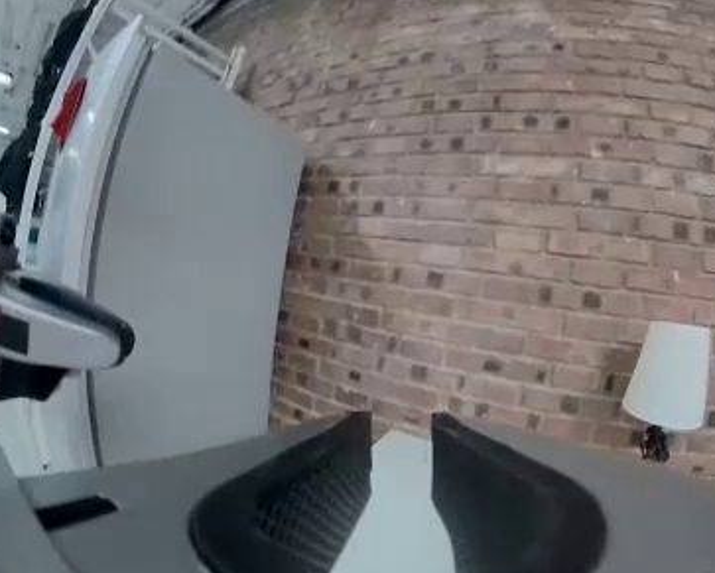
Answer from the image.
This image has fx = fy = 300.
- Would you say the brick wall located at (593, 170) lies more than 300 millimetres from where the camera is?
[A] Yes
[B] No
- [A] Yes
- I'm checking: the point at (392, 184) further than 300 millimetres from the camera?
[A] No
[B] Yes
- [B] Yes
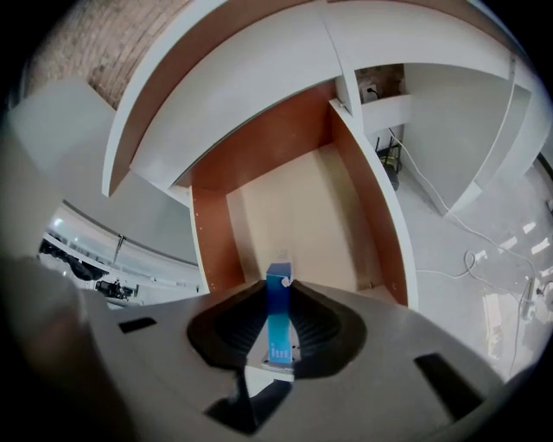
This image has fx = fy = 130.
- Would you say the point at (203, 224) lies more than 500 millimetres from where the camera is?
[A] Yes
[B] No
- [B] No
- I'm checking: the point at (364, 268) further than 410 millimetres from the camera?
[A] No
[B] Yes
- [A] No
